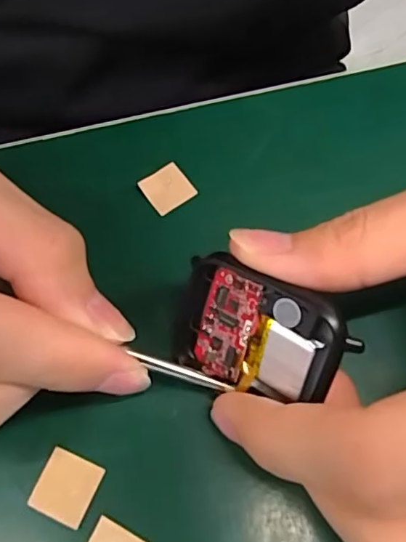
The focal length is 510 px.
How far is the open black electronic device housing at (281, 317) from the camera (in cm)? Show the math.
Edges: (190, 277), (362, 351)
Real size ≈ 4.8 cm
Size in the image = sqrt((362 - 190)^2 + (351 - 277)^2) = 187 px
Distance from the camera = focal length * real size / size in the image = 510 * 4.8 / 187 = 13.1 cm
